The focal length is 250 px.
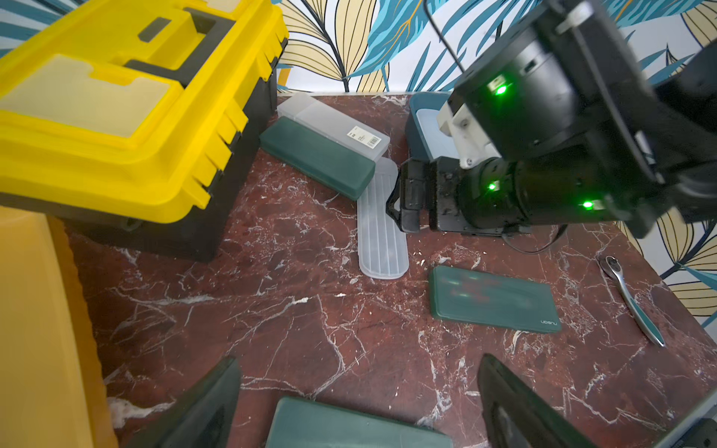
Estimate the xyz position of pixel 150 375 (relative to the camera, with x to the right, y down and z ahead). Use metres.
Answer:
(-0.222, 0.153, 0.267)

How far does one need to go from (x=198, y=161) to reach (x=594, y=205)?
0.295 metres

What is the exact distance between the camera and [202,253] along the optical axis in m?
0.305

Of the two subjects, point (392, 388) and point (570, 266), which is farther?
point (570, 266)

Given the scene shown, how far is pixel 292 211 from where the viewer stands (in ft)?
1.309

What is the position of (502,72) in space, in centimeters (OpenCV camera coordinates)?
(7.5, -7.3, 13.1)

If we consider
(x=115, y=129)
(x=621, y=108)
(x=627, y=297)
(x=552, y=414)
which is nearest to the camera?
(x=552, y=414)

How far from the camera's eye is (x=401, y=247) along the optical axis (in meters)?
0.390

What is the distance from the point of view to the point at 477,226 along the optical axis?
23.1 centimetres

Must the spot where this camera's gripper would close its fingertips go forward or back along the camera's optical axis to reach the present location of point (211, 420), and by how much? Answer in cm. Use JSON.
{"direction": "back", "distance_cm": 1.7}

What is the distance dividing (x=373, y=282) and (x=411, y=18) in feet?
1.709

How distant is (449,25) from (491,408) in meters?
0.701

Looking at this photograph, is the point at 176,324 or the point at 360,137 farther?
the point at 360,137

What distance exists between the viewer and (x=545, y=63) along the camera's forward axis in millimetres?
126

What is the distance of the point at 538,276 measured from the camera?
442 mm

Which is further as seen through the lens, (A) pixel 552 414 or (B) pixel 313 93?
(B) pixel 313 93

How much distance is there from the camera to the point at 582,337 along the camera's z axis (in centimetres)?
40.3

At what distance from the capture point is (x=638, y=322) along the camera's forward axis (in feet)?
1.423

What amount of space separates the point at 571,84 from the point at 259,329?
13.72 inches

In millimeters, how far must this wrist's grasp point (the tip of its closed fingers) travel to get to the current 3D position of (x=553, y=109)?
152

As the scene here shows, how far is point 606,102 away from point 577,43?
0.031 meters

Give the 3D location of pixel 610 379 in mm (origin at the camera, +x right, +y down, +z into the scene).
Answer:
(381, 222, 378)

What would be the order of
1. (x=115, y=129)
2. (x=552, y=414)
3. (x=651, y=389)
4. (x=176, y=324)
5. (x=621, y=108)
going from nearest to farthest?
(x=552, y=414)
(x=621, y=108)
(x=115, y=129)
(x=176, y=324)
(x=651, y=389)

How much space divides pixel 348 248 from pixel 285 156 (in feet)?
0.588

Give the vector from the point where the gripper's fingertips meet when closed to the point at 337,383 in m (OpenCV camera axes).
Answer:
(-0.025, 0.129, 0.204)

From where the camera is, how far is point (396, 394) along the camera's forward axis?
308 millimetres

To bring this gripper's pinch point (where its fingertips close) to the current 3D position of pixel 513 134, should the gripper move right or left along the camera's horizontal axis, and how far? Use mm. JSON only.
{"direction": "right", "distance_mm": 90}
